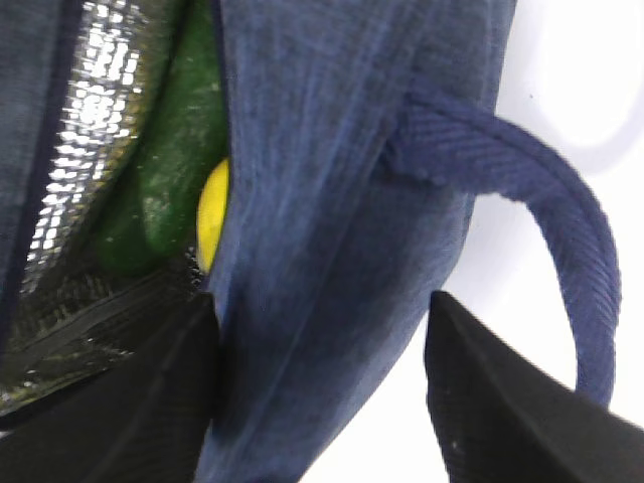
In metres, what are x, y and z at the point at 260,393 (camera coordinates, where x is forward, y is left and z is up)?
(0.113, 0.015, -0.039)

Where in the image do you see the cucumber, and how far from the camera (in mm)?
(166, 171), 179 mm

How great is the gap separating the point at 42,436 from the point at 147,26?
125 mm

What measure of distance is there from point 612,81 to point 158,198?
0.213 meters

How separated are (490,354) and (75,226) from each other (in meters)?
0.146

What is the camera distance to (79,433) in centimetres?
6.6

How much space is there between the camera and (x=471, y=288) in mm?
276

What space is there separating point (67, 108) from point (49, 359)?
0.326 ft

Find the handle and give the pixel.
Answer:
(564, 231)

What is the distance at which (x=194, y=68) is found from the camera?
166 millimetres

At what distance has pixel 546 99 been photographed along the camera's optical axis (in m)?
0.246

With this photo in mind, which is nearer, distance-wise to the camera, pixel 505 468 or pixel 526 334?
pixel 505 468

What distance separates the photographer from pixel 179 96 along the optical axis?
0.169m

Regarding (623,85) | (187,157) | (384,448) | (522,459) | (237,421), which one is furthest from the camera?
(384,448)

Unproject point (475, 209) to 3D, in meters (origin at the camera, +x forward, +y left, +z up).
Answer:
(0.267, -0.082, 0.007)

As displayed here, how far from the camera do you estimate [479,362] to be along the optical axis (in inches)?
3.38

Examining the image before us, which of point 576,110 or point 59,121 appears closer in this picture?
point 59,121

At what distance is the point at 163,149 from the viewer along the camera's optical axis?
17.5 cm

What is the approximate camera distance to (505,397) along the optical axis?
0.075 m
